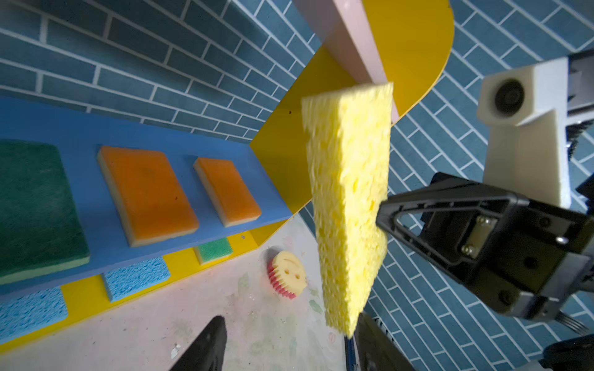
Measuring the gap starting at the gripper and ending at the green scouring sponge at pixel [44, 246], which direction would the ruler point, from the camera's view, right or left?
Left.

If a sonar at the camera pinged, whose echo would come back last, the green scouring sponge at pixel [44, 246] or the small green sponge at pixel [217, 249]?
The small green sponge.

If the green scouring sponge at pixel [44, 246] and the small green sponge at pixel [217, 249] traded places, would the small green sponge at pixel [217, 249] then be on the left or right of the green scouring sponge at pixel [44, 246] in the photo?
Left.

